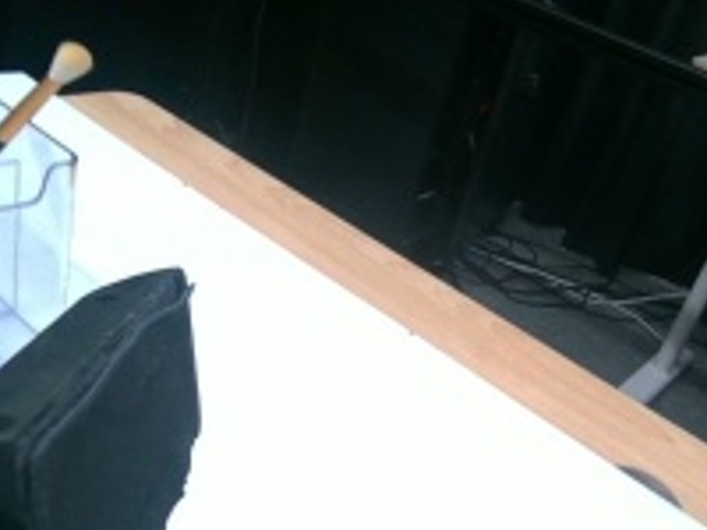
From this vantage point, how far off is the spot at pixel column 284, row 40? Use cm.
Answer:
155.5cm
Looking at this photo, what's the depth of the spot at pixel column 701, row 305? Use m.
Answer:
1.610m
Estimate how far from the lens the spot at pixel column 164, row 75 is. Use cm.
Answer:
164.5cm
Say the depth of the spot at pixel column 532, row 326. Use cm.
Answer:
186.3cm
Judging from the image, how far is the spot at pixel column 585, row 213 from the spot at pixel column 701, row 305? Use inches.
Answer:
23.0in
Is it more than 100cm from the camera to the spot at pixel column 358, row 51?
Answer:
Yes
